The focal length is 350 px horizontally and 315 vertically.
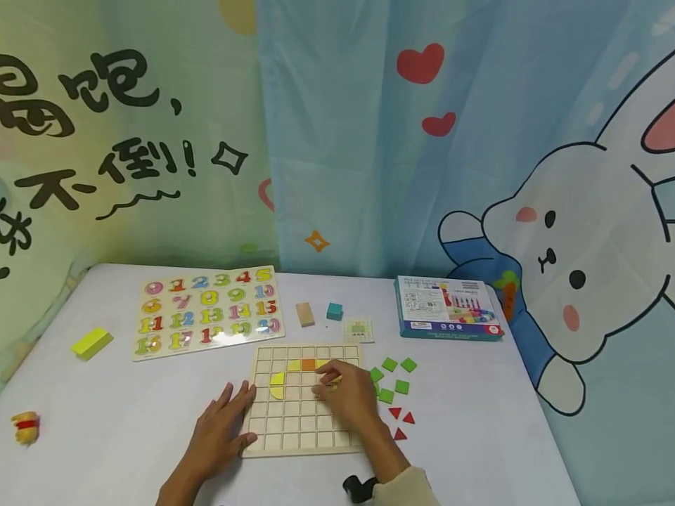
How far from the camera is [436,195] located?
73.7cm

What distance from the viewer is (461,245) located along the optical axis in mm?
847

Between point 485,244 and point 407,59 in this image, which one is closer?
point 407,59

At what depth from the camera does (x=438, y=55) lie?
0.537 m

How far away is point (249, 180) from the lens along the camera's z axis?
72.0cm

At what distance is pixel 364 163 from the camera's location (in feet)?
2.038

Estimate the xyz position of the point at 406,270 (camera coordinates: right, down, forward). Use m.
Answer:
(0.184, 0.052, 0.920)

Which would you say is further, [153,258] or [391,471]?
[153,258]

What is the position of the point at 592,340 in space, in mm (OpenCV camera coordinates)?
(423, 163, 565)

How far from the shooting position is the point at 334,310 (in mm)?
770

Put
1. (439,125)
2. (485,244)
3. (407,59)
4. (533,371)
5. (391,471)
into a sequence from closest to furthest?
(391,471) < (407,59) < (439,125) < (533,371) < (485,244)

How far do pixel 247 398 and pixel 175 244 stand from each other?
1.523 feet

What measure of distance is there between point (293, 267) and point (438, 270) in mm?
383

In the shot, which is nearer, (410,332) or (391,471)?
(391,471)

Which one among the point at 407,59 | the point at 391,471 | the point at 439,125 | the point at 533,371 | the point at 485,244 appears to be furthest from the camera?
the point at 485,244

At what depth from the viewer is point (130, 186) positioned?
73.5 centimetres

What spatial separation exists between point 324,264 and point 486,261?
41.0 centimetres

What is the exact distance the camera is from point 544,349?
26.51 inches

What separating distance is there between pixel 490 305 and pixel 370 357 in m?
0.315

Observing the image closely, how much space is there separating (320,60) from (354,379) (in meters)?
0.554

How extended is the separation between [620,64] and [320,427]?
802mm

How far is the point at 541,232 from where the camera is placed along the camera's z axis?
0.715 metres

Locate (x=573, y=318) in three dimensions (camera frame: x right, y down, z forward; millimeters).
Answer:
(423, 131, 610)
